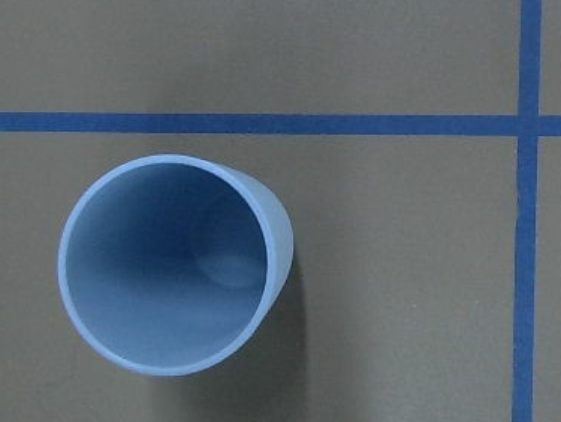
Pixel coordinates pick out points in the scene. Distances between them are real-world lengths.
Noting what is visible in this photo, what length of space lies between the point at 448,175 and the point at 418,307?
68 millimetres

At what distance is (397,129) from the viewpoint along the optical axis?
34.0cm

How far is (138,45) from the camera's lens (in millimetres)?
358

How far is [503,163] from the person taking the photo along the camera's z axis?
0.332 m

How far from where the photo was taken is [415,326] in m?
0.346

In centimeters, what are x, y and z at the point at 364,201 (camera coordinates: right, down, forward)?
(4.2, -0.5, 34.5)

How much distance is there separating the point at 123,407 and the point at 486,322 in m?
0.193

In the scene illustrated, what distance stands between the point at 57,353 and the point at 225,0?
0.202 m

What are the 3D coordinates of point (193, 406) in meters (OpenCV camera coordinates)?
(-0.044, 0.100, 0.368)

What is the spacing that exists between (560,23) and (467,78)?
5.2cm

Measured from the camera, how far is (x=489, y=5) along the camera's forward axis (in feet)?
1.073

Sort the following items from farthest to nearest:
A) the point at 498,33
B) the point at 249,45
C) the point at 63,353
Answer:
the point at 63,353 > the point at 249,45 > the point at 498,33

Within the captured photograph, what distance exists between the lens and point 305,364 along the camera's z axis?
1.171ft

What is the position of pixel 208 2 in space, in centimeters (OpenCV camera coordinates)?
(-3.6, -10.6, 35.0)

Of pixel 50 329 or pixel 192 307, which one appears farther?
pixel 50 329

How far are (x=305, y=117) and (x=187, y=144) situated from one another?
0.062 metres

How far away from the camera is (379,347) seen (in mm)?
350

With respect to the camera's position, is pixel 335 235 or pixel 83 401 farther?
pixel 83 401

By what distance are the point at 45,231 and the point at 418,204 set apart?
193 mm

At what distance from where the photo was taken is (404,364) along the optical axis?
1.143 ft

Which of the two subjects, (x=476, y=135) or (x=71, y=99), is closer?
(x=476, y=135)

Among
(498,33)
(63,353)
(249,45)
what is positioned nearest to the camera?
(498,33)

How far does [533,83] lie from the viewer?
0.327 m
